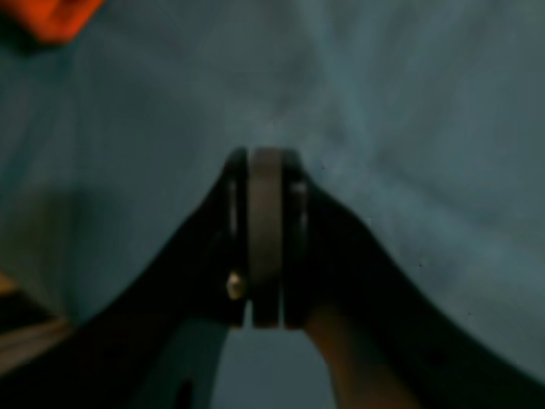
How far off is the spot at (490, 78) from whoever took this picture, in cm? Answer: 21.4 cm
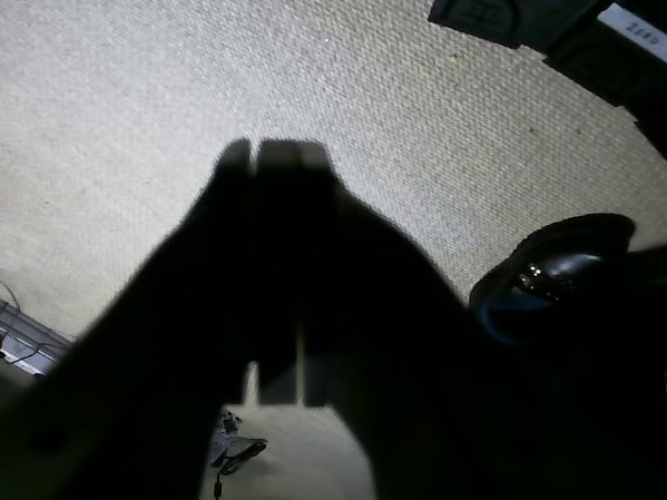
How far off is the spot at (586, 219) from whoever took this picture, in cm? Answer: 78.2 cm
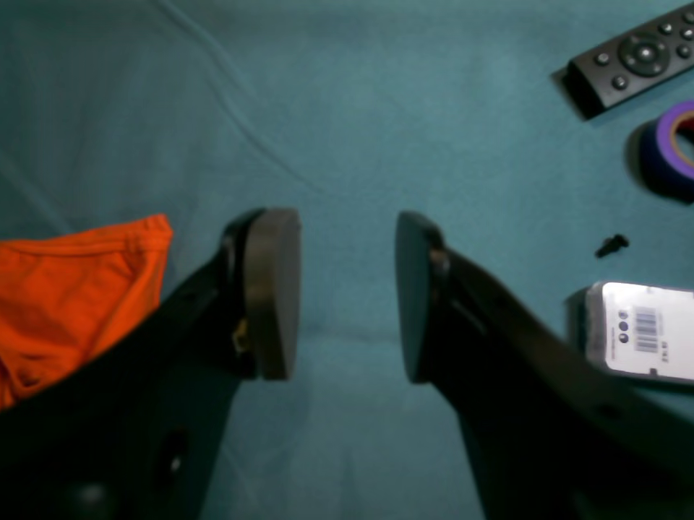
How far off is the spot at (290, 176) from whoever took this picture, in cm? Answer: 24.8 cm
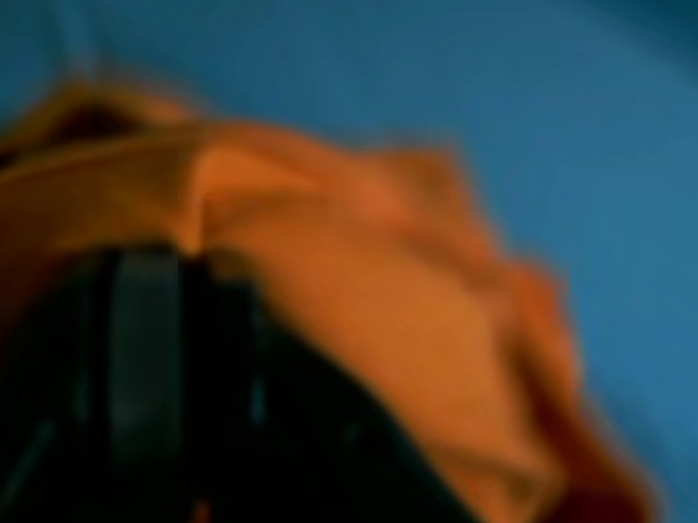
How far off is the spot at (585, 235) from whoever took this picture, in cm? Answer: 34.2 cm
